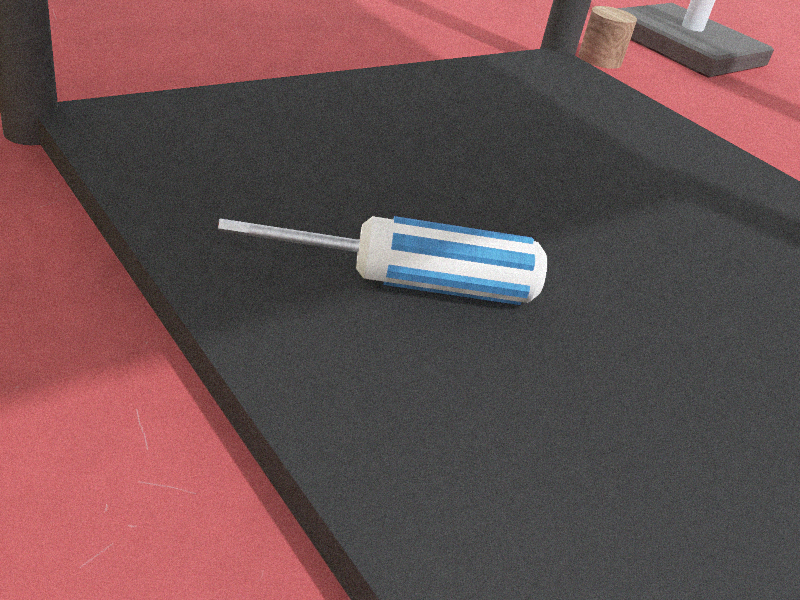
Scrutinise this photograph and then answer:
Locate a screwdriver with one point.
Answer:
[431,256]

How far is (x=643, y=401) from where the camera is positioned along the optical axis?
0.812ft

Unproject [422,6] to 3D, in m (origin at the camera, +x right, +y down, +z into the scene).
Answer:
(0.015, -0.202, 0.558)

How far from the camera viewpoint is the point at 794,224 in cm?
36.0

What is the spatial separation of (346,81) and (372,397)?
22.1 centimetres

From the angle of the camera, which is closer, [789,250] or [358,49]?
[789,250]

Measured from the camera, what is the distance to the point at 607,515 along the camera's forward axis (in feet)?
0.688

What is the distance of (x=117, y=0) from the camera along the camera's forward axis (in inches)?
18.63

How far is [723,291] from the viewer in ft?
1.002

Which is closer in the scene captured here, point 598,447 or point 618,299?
point 598,447

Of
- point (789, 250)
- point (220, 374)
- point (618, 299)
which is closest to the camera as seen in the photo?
point (220, 374)

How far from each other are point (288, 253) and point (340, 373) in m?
0.061

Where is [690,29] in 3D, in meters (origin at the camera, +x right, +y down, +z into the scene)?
(0.203, -0.189, 0.567)

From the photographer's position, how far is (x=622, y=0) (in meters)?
0.655

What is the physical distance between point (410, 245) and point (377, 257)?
0.037 ft

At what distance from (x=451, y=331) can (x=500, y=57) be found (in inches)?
10.20

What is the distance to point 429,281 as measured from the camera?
0.263 m

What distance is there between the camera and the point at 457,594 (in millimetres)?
184
